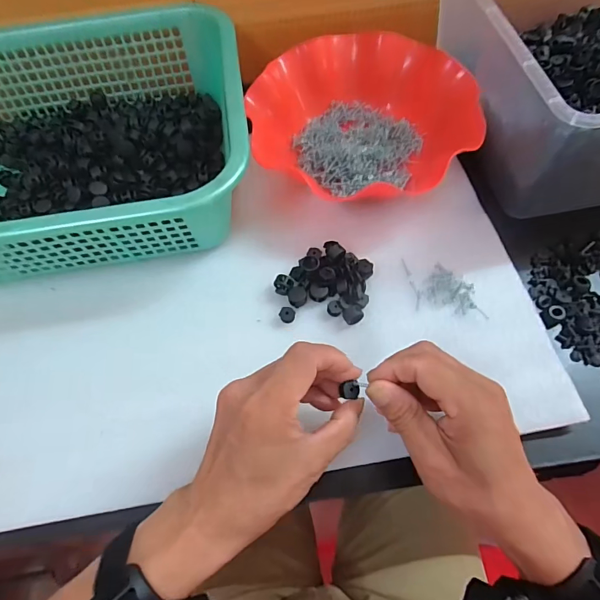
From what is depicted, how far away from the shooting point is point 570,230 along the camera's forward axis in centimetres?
40.8

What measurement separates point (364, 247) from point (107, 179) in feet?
0.883

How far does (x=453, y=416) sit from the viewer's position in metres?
0.243

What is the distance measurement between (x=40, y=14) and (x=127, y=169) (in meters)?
0.188

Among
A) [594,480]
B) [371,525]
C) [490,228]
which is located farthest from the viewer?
[594,480]

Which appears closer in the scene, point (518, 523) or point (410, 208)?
point (518, 523)

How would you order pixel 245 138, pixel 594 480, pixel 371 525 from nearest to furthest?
1. pixel 245 138
2. pixel 371 525
3. pixel 594 480

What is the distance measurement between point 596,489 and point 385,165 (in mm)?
1018

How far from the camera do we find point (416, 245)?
0.399m

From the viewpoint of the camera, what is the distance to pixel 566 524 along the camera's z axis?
0.839ft

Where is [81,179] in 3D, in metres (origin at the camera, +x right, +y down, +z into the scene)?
(-0.228, -0.126, 0.433)

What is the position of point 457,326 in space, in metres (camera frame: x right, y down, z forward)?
(0.136, 0.023, 0.359)

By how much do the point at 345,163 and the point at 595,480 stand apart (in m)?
1.046

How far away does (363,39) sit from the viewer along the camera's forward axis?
45.6 cm

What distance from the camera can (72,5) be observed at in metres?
0.440

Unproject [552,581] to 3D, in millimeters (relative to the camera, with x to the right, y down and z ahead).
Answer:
(149, 166, 245)

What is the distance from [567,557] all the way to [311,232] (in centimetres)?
31.1

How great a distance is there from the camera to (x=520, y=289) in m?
0.369

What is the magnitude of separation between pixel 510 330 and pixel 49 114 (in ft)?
1.854

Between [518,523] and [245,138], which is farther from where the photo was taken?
[245,138]

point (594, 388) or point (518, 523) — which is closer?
point (518, 523)

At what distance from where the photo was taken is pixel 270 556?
1.542ft

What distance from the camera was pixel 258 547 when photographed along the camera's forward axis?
0.470m
